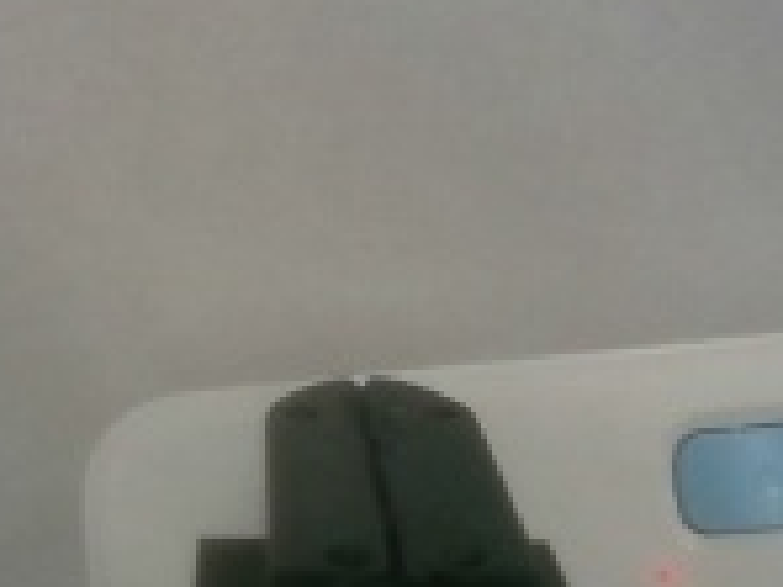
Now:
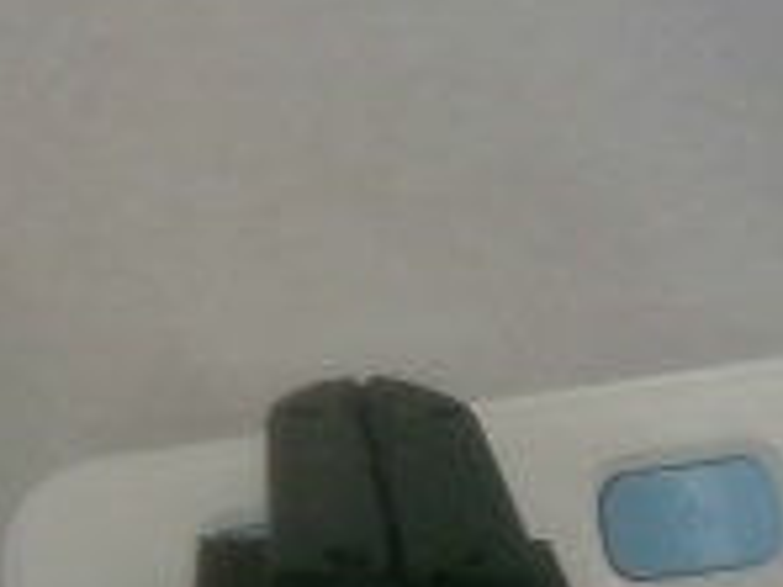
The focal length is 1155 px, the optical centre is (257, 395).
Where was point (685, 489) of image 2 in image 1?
[758, 448]
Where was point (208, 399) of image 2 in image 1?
[270, 333]
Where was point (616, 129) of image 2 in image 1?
[689, 83]
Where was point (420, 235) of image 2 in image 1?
[489, 180]
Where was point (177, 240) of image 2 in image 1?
[244, 172]
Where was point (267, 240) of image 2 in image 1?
[335, 177]
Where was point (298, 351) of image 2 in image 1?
[362, 290]
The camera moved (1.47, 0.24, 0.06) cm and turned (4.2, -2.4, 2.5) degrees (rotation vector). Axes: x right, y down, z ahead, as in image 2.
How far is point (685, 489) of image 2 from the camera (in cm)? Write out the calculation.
In image 1: (758, 448)
Lens distortion: small
Corrected for the turn = (758, 448) rotated by (-4.2, 2.4, -2.5) degrees = (823, 512)
Parallax in x = 823 - 685 = 138 px
Pixels from centre = 823 - 257 = 566 px
Depth = (focal length × move right - pixels from centre × move ahead) / parallax = (1155 × 1.47 - 566 × 0.06) / 138 = (1697.85 - 33.96) / 138 = 1663.89 / 138 = 12.1 cm
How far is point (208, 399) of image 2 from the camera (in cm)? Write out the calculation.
In image 1: (270, 333)
Lens distortion: small
Corrected for the turn = (270, 333) rotated by (-4.2, 2.4, -2.5) degrees = (318, 416)
Parallax in x = 318 - 208 = 110 px
Pixels from centre = 318 - 257 = 61 px
Depth = (focal length × move right - pixels from centre × move ahead) / parallax = (1155 × 1.47 - 61 × 0.06) / 110 = (1697.85 - 3.66) / 110 = 1694.19 / 110 = 15.4 cm
